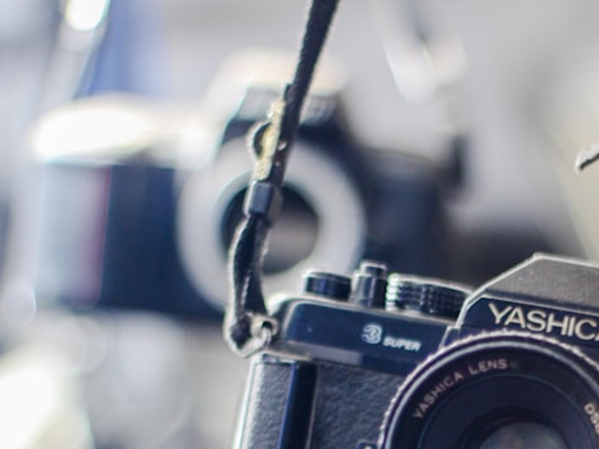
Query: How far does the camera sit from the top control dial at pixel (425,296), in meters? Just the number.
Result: 0.446
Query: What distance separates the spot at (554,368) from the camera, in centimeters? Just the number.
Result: 41.6
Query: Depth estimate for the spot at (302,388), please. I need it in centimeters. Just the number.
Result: 45.4
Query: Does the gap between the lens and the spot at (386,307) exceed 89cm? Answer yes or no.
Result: no
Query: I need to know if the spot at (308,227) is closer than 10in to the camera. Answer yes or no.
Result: no
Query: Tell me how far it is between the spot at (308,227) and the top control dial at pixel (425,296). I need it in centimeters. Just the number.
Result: 12.4
